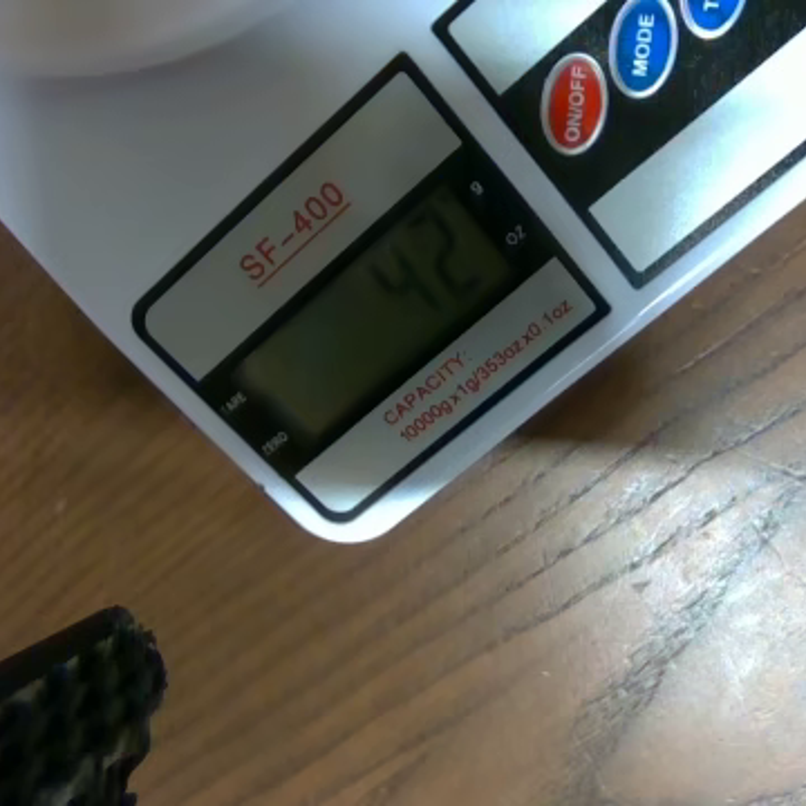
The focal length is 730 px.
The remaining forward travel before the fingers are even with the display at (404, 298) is 5.4 centimetres.
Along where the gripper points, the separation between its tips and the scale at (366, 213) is 5.6 centimetres.
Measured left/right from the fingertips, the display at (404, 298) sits 1.7 centimetres left.
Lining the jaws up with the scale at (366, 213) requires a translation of 2.3 centimetres left and 4.7 centimetres up.
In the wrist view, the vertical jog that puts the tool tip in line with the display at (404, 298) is 3.2 centimetres up.
